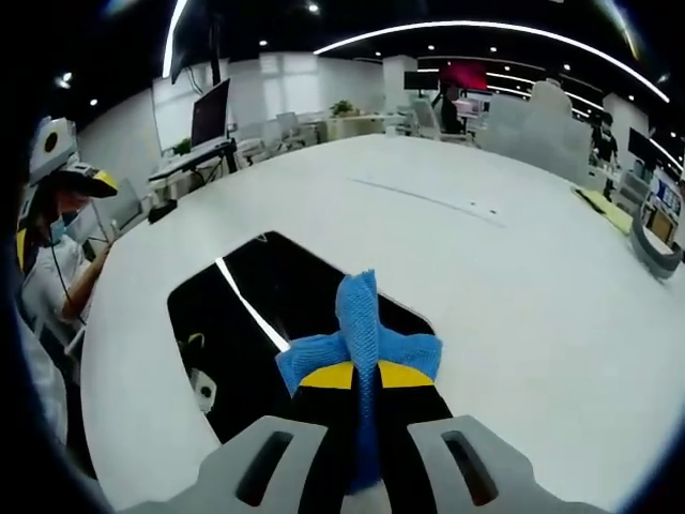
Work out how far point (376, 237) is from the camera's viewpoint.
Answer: 0.8 ft
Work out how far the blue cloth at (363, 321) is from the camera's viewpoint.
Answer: 0.4 ft
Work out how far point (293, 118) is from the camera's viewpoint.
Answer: 11.4 ft
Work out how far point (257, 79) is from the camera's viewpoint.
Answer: 10.4 ft
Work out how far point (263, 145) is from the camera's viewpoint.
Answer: 12.0 ft
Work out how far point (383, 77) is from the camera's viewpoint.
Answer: 15.6 ft
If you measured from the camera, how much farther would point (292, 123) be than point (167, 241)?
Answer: 10.5 ft
